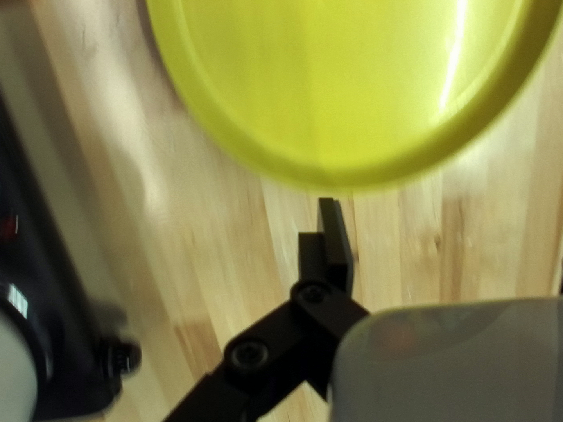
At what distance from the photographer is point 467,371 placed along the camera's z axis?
2.56 inches

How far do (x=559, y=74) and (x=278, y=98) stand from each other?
0.657ft

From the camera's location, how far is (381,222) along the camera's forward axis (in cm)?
34.1

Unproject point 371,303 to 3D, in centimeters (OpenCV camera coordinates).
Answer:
(8.3, 8.6, 38.0)

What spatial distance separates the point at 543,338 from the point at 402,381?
2.6 centimetres

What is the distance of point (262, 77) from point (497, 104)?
16.2cm

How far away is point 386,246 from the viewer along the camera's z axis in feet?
1.156

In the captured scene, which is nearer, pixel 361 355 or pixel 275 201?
pixel 361 355

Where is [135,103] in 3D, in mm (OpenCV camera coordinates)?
(-101, -74, 290)

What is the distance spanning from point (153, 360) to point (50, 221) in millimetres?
183

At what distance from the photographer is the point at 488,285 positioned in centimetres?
37.7

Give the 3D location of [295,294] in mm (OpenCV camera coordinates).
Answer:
(3, 21, 103)

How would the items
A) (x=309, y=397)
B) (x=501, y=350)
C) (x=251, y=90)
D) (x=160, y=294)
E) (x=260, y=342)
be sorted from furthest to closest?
(x=309, y=397), (x=160, y=294), (x=251, y=90), (x=260, y=342), (x=501, y=350)

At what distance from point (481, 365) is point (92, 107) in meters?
0.294

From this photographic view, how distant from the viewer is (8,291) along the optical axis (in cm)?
26.5

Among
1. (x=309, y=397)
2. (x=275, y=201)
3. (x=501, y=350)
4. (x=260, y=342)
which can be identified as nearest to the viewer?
(x=501, y=350)

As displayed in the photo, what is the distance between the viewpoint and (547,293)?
385 millimetres

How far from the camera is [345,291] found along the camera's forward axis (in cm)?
11.3

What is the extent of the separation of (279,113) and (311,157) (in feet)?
0.131

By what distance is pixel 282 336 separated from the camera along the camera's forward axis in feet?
0.320

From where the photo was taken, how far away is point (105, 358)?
325mm

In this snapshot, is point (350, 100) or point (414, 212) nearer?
point (350, 100)

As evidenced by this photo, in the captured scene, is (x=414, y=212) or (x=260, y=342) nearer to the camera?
(x=260, y=342)
